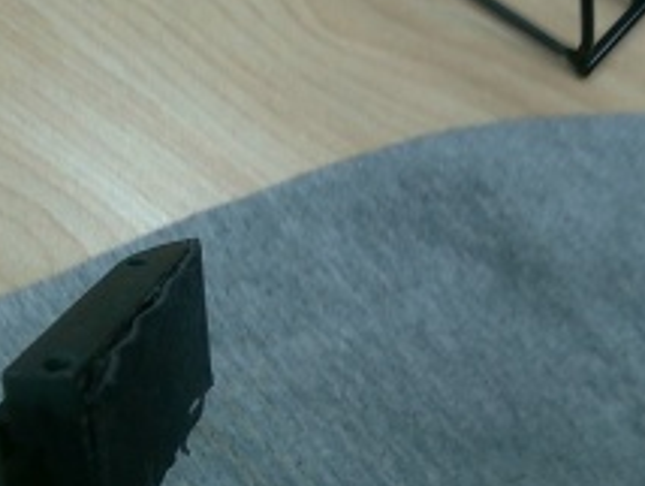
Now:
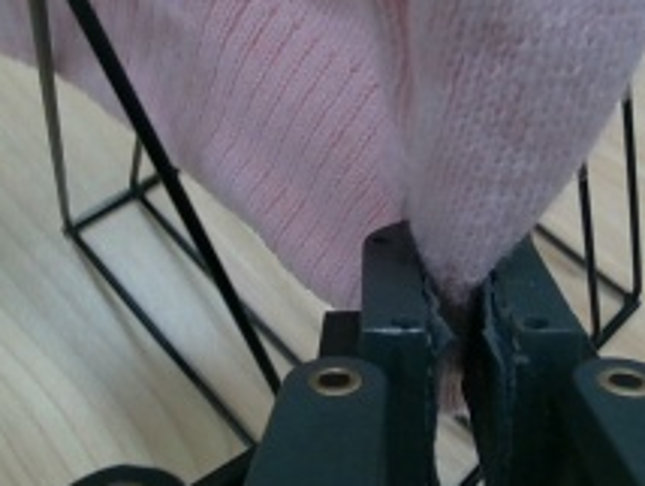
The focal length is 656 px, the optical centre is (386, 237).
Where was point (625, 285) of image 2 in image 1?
out of view
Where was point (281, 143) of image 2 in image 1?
out of view
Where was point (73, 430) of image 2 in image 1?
out of view
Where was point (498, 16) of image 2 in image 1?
out of view
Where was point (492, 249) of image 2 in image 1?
moved
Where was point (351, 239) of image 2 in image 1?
out of view
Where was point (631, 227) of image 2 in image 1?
out of view
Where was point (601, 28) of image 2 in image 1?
out of view
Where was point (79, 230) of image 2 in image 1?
out of view
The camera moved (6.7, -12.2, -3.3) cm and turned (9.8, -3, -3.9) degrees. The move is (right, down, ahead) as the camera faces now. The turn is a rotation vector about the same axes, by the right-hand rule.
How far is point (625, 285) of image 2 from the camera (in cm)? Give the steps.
In image 1: out of view, so can't triangulate
Depth ~ 28.6 cm
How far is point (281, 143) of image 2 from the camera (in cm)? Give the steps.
In image 1: out of view, so can't triangulate
Depth ~ 13.9 cm
